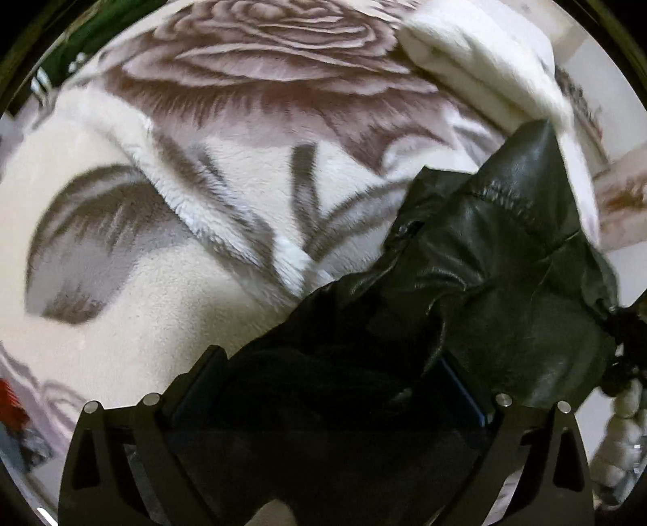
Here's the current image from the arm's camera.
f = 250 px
Q: From the camera's point of view, which is nearer: pixel [177, 287] or pixel [221, 124]?
A: That would be pixel [177, 287].
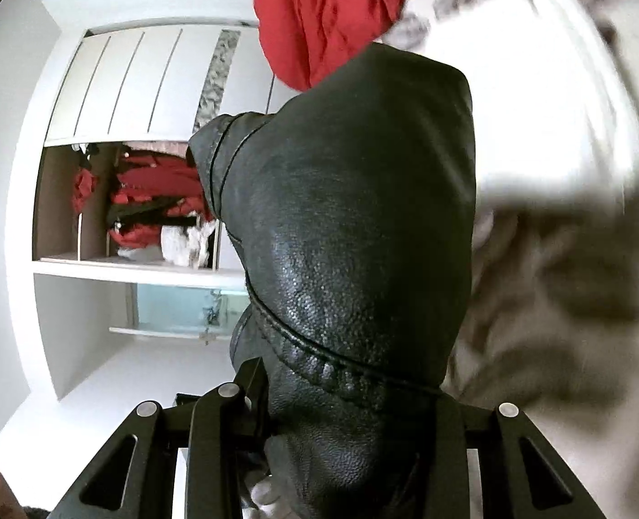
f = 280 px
Q: From the camera's point of view, which is nearer: pixel [386, 231] or pixel [484, 312]?
A: That would be pixel [386, 231].
